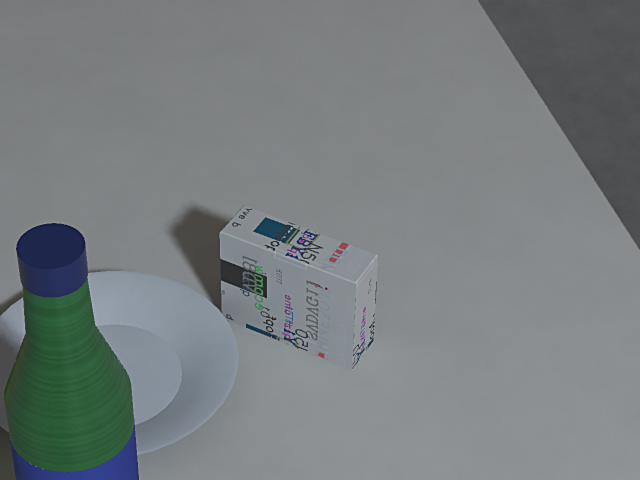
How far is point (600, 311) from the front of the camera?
3.453ft

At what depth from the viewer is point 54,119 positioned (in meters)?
1.185

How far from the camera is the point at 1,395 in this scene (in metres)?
0.972

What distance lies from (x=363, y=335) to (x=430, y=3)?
381 mm

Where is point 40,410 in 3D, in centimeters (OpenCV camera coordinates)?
(-12.8, 7.8, 78.0)

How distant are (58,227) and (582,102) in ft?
5.235

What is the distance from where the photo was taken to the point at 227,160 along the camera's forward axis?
3.789 ft

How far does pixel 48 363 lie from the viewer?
2.527ft

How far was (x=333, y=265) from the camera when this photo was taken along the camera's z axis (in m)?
0.974

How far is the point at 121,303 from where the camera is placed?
3.396ft

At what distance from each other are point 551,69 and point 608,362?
1.347 metres

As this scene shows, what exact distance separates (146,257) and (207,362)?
0.368ft

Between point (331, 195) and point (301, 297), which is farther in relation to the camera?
point (331, 195)

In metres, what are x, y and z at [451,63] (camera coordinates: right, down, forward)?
(0.096, -0.129, 1.243)

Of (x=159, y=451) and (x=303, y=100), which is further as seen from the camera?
(x=303, y=100)

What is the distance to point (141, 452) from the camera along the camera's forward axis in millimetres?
938

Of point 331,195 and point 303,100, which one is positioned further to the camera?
point 303,100
